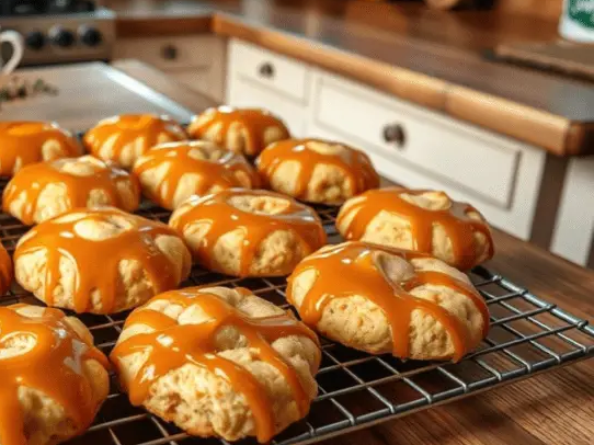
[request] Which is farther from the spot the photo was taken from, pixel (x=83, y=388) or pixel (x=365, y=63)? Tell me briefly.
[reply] Pixel (x=365, y=63) is the more distant one.
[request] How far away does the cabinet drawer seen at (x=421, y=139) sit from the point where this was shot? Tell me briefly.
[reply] Roughly 1.62 m.
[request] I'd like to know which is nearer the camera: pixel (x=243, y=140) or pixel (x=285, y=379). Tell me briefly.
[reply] Pixel (x=285, y=379) is closest.
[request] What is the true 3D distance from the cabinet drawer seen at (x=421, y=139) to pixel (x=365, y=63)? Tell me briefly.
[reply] Around 0.14 m.
